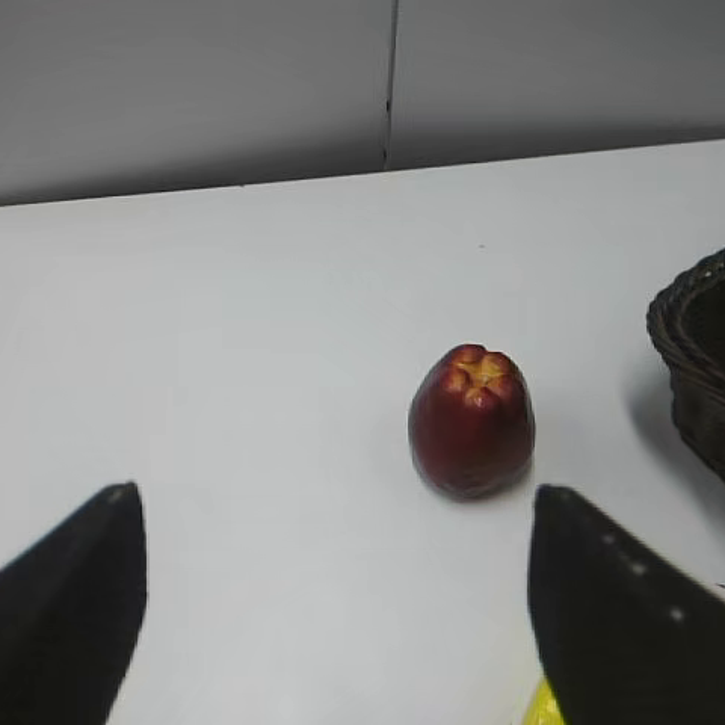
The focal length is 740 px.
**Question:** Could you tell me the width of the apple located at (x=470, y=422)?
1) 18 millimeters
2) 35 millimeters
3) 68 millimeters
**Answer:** 3

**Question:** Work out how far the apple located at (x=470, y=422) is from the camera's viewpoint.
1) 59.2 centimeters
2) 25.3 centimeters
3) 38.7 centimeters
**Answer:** 3

